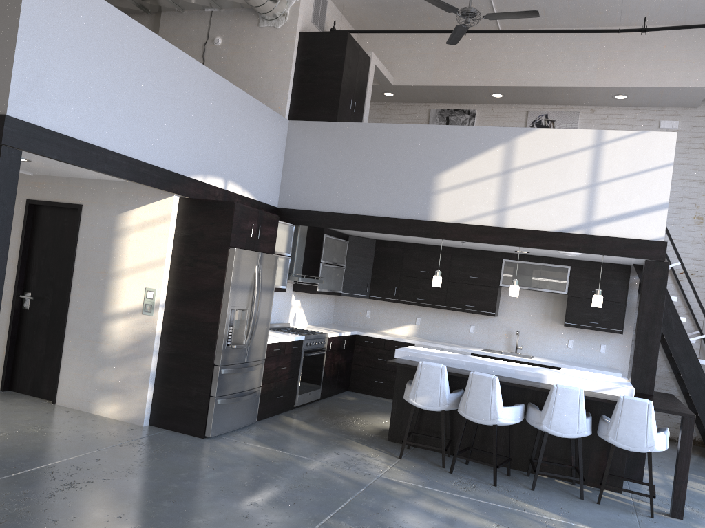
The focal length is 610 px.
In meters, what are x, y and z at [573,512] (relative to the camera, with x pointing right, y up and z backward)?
(1.76, -1.91, -4.87)

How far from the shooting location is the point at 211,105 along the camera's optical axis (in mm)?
6090

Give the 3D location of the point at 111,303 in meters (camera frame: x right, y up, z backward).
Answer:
(-2.34, -0.29, -5.93)

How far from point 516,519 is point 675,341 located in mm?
4204

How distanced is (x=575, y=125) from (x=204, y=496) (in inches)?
292

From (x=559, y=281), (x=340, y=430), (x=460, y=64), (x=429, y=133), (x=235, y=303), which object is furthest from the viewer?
(x=460, y=64)

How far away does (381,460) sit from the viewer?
5.62 m

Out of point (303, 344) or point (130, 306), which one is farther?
point (303, 344)

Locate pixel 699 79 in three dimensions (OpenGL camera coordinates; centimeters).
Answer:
(439, 246, -774)

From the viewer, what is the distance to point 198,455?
508cm

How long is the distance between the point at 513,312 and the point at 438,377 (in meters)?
3.51

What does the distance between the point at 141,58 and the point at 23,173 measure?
7.50 ft

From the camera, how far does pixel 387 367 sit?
8710 mm

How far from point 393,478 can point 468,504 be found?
2.26ft

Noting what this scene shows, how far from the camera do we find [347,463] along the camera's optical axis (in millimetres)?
5381

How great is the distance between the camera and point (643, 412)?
16.5 ft

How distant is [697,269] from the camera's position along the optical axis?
27.4 feet

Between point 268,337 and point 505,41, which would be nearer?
point 268,337

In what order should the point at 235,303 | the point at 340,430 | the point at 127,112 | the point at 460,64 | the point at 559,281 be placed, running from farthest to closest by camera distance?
the point at 460,64 > the point at 559,281 > the point at 340,430 > the point at 235,303 > the point at 127,112

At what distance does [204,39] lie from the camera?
319 inches

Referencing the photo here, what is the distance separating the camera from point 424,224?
691cm

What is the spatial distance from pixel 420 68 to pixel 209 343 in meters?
5.55

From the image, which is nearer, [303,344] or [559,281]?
[303,344]
